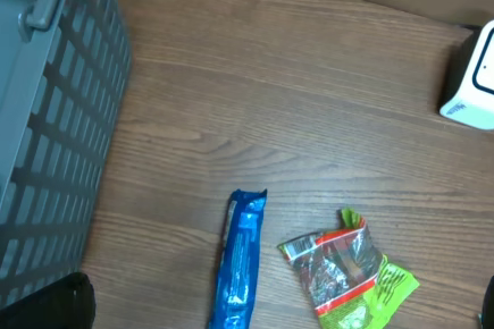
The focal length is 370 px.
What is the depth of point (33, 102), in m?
0.209
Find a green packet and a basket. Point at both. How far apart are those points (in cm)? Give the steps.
Green packet: pixel (358, 287), depth ≈ 43.6 cm
Basket: pixel (25, 48), depth ≈ 20.9 cm
Gap in the image plane ≈ 31.8 cm
Depth gap = 43.6 - 20.9 = 22.7 cm
Distance = √(gap in the image plane² + depth gap²) = √(31.8² + 22.7²) = 39.1 cm
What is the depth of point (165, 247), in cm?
45.6
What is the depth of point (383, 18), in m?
0.553
